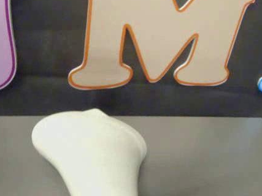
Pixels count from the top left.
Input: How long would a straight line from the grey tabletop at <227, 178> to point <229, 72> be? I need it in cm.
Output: around 31.2 cm
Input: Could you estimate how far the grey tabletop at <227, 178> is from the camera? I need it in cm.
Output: around 19.1 cm
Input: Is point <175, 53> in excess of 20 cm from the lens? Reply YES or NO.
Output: YES
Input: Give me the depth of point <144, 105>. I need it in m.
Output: around 0.432 m
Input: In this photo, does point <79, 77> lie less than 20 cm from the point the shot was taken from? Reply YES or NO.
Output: NO
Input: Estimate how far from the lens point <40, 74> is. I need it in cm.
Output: around 36.0 cm
